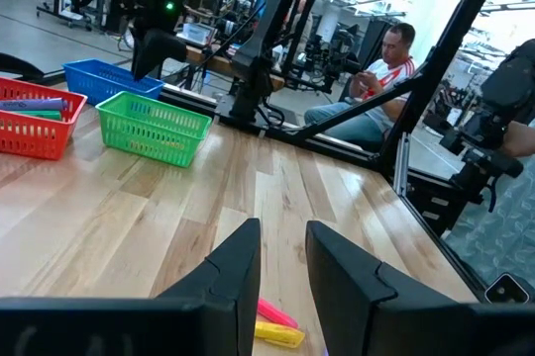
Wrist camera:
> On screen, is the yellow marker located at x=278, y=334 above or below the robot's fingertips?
below
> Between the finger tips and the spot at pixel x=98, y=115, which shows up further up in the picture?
the spot at pixel x=98, y=115
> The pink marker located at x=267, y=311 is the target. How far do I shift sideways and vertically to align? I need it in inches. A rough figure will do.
left 0 in, down 6 in
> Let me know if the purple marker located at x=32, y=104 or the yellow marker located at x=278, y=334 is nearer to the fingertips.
the yellow marker
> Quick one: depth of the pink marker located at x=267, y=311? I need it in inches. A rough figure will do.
11 in
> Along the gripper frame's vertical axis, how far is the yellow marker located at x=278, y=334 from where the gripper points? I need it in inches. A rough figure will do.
down 6 in
